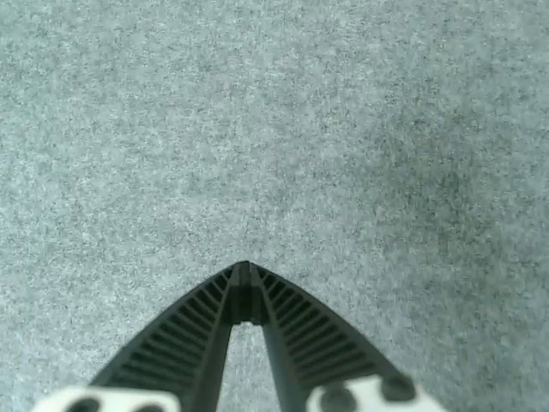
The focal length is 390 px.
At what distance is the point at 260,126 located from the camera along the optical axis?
31.3 cm

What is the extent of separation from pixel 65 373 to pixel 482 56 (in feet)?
1.348

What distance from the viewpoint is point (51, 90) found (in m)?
0.340

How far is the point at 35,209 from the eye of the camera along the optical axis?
327 millimetres

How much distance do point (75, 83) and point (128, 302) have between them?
19.4 centimetres

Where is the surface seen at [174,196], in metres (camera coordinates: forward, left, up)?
(0.314, 0.080, 0.008)

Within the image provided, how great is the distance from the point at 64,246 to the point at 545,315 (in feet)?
1.216

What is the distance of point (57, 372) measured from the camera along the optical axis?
0.308 m

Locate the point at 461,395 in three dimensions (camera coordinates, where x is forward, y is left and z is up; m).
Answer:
(0.274, -0.133, -0.133)

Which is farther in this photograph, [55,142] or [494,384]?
[55,142]

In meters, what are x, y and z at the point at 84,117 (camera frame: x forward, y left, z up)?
(0.333, 0.161, 0.077)

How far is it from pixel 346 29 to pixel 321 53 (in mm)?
28

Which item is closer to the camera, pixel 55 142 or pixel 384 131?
pixel 384 131

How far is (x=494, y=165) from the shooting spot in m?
0.290

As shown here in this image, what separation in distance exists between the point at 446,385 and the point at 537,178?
6.49 inches

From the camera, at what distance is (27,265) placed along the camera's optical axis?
32.2 centimetres

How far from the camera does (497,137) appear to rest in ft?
0.960

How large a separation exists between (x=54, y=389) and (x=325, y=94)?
0.319 meters

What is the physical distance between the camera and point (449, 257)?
286 millimetres

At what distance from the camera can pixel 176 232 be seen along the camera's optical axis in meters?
0.311
